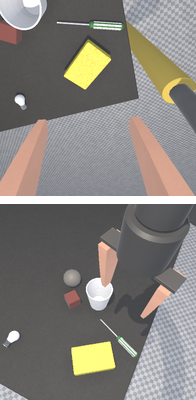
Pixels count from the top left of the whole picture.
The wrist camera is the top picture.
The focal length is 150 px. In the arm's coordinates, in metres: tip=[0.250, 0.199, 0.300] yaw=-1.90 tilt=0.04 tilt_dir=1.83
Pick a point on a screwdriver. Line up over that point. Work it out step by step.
Screwdriver: pixel (100, 25)
Spot straight below the gripper: (89, 37)
Gap right in the image ≈ 0.025 m
Gap up in the image ≈ 0.029 m
Image right, in the arm's axes = (cos(yaw), sin(yaw)) = (cos(-1.90), sin(-1.90)) = (-0.323, -0.946)
Image up, in the arm's axes = (-sin(yaw), cos(yaw)) = (0.946, -0.323)
Move = gap right × image right + gap up × image up = 0.025 × (-0.323, -0.946) + 0.029 × (0.946, -0.323) = (0.019, -0.033) m
Target = tip + move = (0.250, 0.199) + (0.019, -0.033) = (0.269, 0.166) m
Length of the move = √(0.019² + (-0.033)²) = 0.038 m
Lined up to begin with (within 0.02 m)? 0.038 ≥ 0.02, so no
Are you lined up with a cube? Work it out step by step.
Cube: pixel (9, 33)
Spot straight below the gripper: (89, 37)
Gap right in the image ≈ -0.175 m
Gap up in the image ≈ 0.025 m
Image right, in the arm's axes = (cos(yaw), sin(yaw)) = (cos(-1.90), sin(-1.90)) = (-0.323, -0.946)
Image up, in the arm's axes = (-sin(yaw), cos(yaw)) = (0.946, -0.323)
Move = gap right × image right + gap up × image up = -0.175 × (-0.323, -0.946) + 0.025 × (0.946, -0.323) = (0.080, 0.157) m
Target = tip + move = (0.250, 0.199) + (0.080, 0.157) = (0.330, 0.356) m
Length of the move = √(0.080² + 0.157²) = 0.176 m
Lined up (within 0.02 m)? 0.176 ≥ 0.02, so no
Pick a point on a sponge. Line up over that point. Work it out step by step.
Sponge: pixel (87, 64)
Spot straight below the gripper: (89, 37)
Gap right in the image ≈ -0.005 m
Gap up in the image ≈ -0.056 m
Image right, in the arm's axes = (cos(yaw), sin(yaw)) = (cos(-1.90), sin(-1.90)) = (-0.323, -0.946)
Image up, in the arm's axes = (-sin(yaw), cos(yaw)) = (0.946, -0.323)
Move = gap right × image right + gap up × image up = -0.005 × (-0.323, -0.946) + (-0.056) × (0.946, -0.323) = (-0.051, 0.023) m
Target = tip + move = (0.250, 0.199) + (-0.051, 0.023) = (0.199, 0.222) m
Length of the move = √((-0.051)² + 0.023²) = 0.056 m
Lined up to begin with (within 0.02 m)? 0.056 ≥ 0.02, so no
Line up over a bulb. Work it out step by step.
Bulb: pixel (21, 101)
Spot straight below the gripper: (89, 37)
Gap right in the image ≈ -0.213 m
Gap up in the image ≈ -0.172 m
Image right, in the arm's axes = (cos(yaw), sin(yaw)) = (cos(-1.90), sin(-1.90)) = (-0.323, -0.946)
Image up, in the arm's axes = (-sin(yaw), cos(yaw)) = (0.946, -0.323)
Move = gap right × image right + gap up × image up = -0.213 × (-0.323, -0.946) + (-0.172) × (0.946, -0.323) = (-0.094, 0.257) m
Target = tip + move = (0.250, 0.199) + (-0.094, 0.257) = (0.156, 0.456) m
Length of the move = √((-0.094)² + 0.257²) = 0.274 m
Lined up to begin with (within 0.02 m)? 0.274 ≥ 0.02, so no
